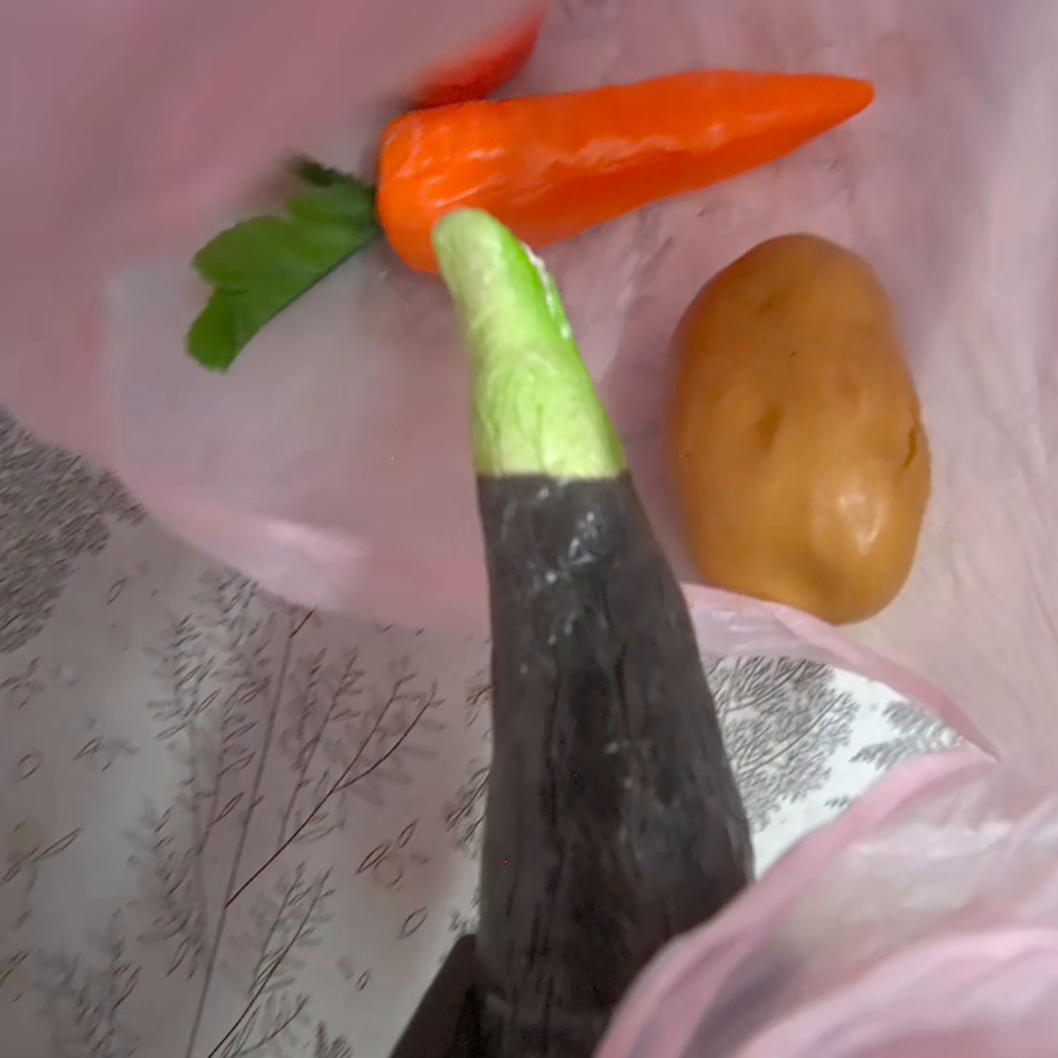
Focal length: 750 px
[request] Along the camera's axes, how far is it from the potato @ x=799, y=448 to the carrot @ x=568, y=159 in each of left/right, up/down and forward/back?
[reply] left: 56 mm; up: 75 mm; forward: 26 mm
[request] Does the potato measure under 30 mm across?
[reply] nope
